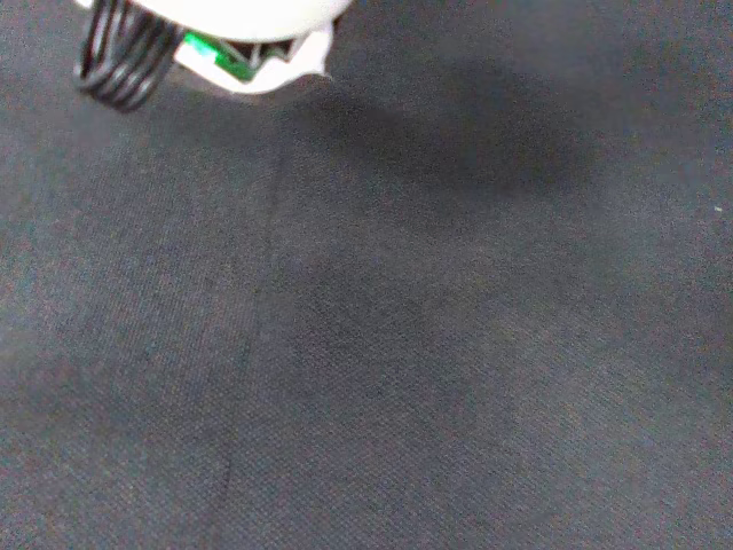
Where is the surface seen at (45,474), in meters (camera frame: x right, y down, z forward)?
(-0.054, 0.033, 0.117)

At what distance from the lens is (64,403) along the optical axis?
0.124 metres

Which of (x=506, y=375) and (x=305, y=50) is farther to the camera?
(x=305, y=50)

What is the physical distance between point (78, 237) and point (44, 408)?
0.117ft

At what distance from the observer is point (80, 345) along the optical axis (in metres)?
0.129

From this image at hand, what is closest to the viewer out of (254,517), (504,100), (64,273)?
(254,517)

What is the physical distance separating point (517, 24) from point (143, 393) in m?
0.127

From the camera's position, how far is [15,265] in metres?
0.137

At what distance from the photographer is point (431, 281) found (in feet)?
0.455

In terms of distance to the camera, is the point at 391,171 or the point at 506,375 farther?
the point at 391,171

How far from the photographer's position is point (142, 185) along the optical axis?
0.486ft

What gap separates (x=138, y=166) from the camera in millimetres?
151

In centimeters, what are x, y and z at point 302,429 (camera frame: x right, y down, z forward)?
(-1.2, 2.7, 12.3)

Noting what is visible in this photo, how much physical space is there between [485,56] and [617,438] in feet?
0.317

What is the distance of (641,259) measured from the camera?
143 millimetres

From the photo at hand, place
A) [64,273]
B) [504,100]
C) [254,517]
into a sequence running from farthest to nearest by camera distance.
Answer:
[504,100], [64,273], [254,517]

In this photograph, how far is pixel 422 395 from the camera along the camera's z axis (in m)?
0.127

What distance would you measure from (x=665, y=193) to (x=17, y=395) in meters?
0.135

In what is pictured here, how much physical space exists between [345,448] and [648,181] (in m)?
0.089

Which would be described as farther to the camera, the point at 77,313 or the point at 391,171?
the point at 391,171

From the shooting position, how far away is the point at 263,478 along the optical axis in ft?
0.388

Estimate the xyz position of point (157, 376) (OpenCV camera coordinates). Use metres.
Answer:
(-0.038, 0.018, 0.127)

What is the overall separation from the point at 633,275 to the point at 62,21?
0.146 meters
